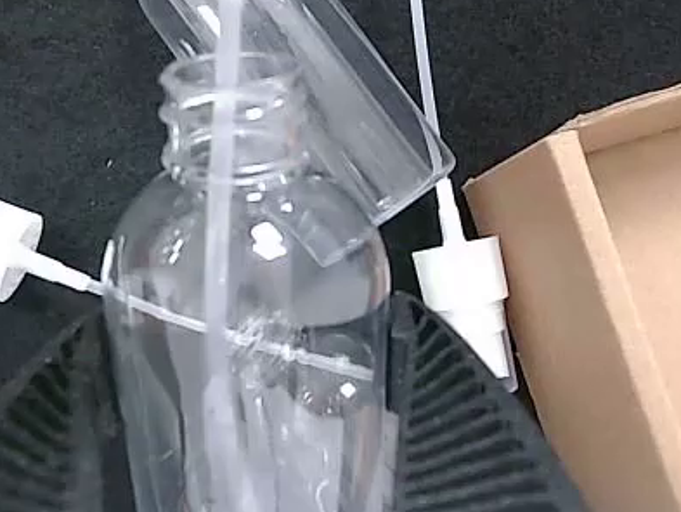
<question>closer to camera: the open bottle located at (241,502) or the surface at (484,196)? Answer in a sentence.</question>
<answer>In the depth comparison of the open bottle located at (241,502) and the surface at (484,196), the closer one is the open bottle located at (241,502).</answer>
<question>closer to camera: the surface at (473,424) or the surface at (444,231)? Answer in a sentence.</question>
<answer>In the depth comparison of the surface at (473,424) and the surface at (444,231), the closer one is the surface at (473,424).</answer>
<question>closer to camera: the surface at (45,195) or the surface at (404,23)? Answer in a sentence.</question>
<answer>In the depth comparison of the surface at (45,195) and the surface at (404,23), the closer one is the surface at (45,195).</answer>
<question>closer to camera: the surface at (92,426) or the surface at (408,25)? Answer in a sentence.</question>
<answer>In the depth comparison of the surface at (92,426) and the surface at (408,25), the closer one is the surface at (92,426).</answer>
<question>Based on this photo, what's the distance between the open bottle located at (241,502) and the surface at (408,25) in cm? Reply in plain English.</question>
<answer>Straight-line distance, the open bottle located at (241,502) to the surface at (408,25): 15.9 cm.</answer>
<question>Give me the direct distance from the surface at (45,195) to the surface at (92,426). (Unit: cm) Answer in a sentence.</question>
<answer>The distance of the surface at (45,195) from the surface at (92,426) is about 11.3 cm.</answer>
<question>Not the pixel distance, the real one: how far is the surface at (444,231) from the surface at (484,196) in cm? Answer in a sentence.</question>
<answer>As the crow flies, the surface at (444,231) to the surface at (484,196) is 1.4 cm.</answer>
